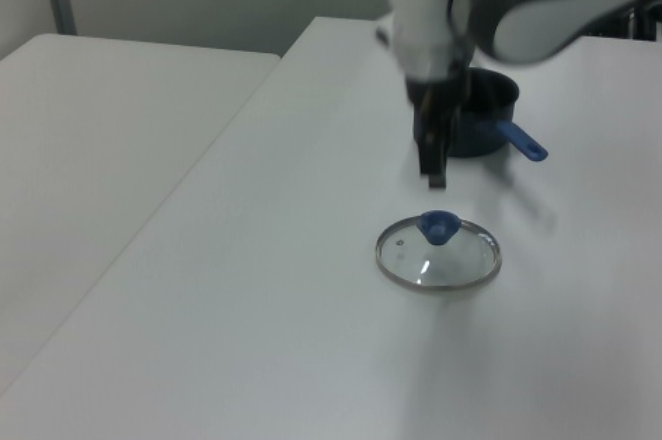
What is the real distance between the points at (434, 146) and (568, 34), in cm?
22.3
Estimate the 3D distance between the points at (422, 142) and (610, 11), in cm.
26.1
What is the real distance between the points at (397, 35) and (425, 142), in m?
0.130
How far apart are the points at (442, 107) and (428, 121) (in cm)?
2.6
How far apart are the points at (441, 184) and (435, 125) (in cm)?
8.5
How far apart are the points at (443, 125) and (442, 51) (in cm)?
11.4
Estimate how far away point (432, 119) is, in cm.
100.6
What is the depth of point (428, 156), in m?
1.007
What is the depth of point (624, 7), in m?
0.796
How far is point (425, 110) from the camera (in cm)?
100.0
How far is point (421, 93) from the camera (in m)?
0.984
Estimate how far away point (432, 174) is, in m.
1.023
